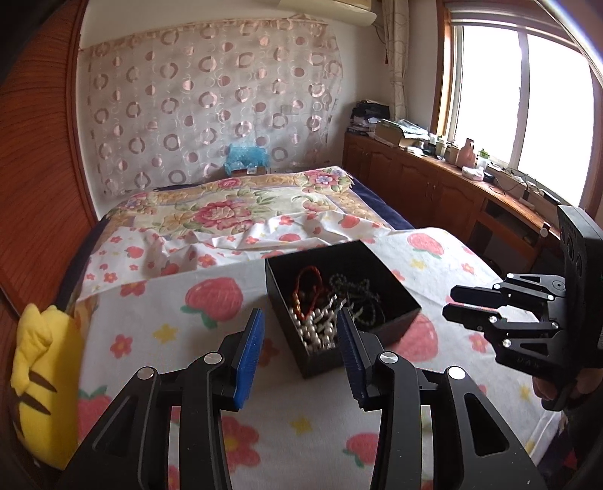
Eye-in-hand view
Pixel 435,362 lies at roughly 21.5 centimetres from the camera.
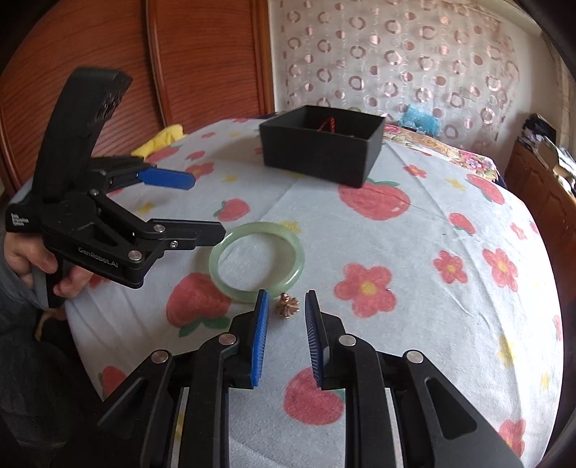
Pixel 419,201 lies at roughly 20.9 centimetres from the camera.
